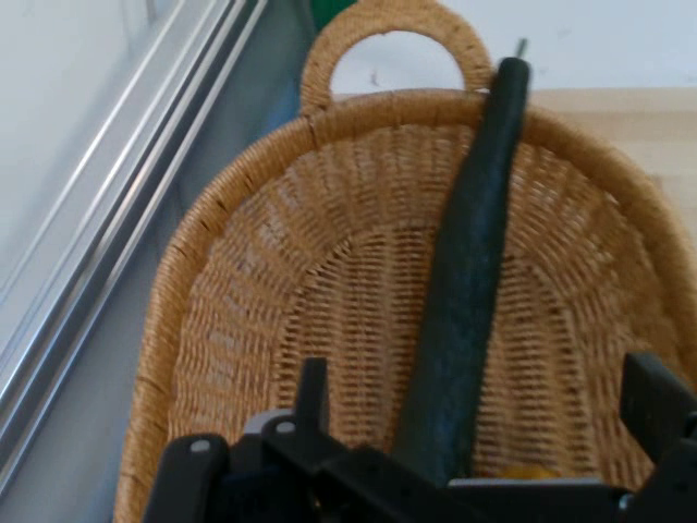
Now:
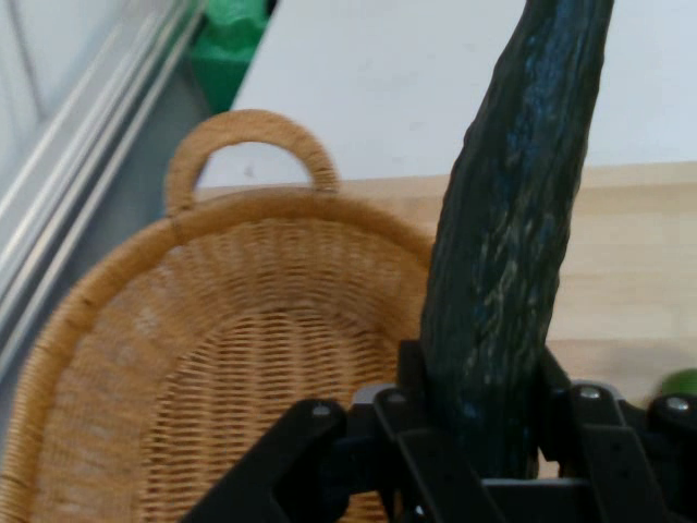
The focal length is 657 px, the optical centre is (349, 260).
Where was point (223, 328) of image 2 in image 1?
[353, 244]
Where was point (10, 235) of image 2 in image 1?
[124, 142]
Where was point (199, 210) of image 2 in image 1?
[336, 111]
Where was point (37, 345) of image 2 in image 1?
[172, 245]
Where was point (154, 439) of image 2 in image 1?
[282, 355]
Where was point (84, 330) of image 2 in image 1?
[215, 234]
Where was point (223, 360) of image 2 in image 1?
[354, 278]
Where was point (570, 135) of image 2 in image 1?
out of view
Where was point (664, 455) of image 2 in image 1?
out of view
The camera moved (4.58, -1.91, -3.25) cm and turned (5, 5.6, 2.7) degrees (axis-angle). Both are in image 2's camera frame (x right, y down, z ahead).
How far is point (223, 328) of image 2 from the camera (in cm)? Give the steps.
In image 1: (353, 244)
Lens distortion: small
Corrected for the turn = (353, 244) rotated by (-5, -5.6, -2.7) degrees = (289, 303)
Shift in x = 289 - 223 = 66 px
Pixels from centre = 289 - 349 = -60 px
Depth = (focal length * move right - pixels from centre * move ahead) / shift = (657 * 4.58 - (-60) * (-3.25)) / 66 = (3009.06 - 195) / 66 = 2814.06 / 66 = 42.6 cm
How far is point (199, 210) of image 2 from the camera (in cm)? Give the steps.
In image 1: (336, 111)
Lens distortion: small
Corrected for the turn = (336, 111) rotated by (-5, -5.6, -2.7) degrees = (267, 172)
Shift in x = 267 - 199 = 68 px
Pixels from centre = 267 - 349 = -82 px
Depth = (focal length * move right - pixels from centre * move ahead) / shift = (657 * 4.58 - (-82) * (-3.25)) / 68 = (3009.06 - 266.5) / 68 = 2742.56 / 68 = 40.3 cm
